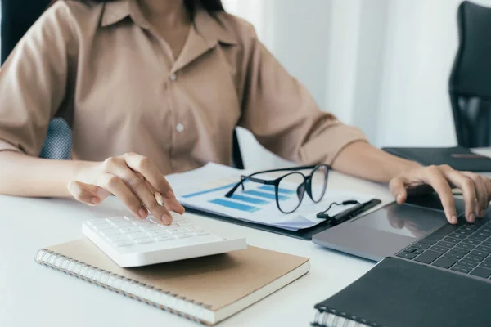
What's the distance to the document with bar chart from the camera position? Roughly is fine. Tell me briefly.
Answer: Roughly 0.95 m.
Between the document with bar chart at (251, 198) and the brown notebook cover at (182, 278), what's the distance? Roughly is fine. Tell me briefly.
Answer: I'd say 0.28 m.
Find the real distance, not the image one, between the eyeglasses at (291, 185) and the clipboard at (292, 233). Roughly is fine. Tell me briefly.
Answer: Close to 0.17 m.
